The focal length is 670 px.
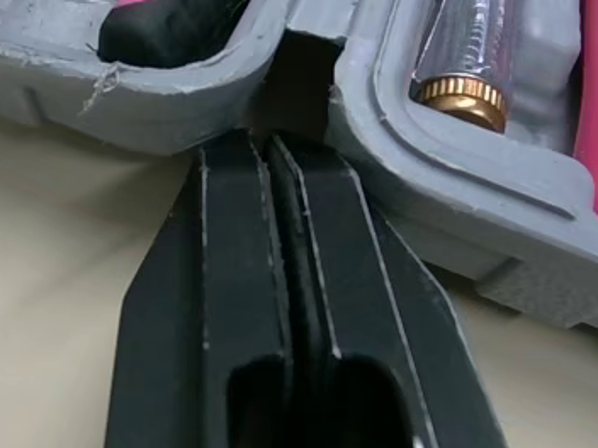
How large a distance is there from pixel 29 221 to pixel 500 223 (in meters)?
0.064

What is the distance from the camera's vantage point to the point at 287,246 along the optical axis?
68 millimetres

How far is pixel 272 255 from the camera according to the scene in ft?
0.211

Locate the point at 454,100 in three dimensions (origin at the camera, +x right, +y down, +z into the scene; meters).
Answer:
(0.022, -0.018, 0.097)

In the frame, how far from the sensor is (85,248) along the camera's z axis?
94 mm

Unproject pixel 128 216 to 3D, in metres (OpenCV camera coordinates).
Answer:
(-0.025, -0.001, 0.097)

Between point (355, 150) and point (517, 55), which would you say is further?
point (517, 55)

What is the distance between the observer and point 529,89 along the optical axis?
112 mm

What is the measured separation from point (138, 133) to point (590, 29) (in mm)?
79

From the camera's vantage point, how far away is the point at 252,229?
6.5 cm

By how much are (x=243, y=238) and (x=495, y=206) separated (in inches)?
1.28

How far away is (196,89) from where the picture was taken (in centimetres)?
7.5

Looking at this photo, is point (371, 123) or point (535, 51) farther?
point (535, 51)

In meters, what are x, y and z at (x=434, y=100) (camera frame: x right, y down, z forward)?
(0.019, -0.018, 0.097)

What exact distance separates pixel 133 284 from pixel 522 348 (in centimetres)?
6.0

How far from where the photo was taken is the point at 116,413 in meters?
0.056

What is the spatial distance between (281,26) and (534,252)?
0.041 metres

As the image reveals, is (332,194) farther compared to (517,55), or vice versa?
(517,55)

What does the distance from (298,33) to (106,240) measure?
0.133 feet

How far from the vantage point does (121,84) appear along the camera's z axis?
0.073 meters

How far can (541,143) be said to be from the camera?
110mm
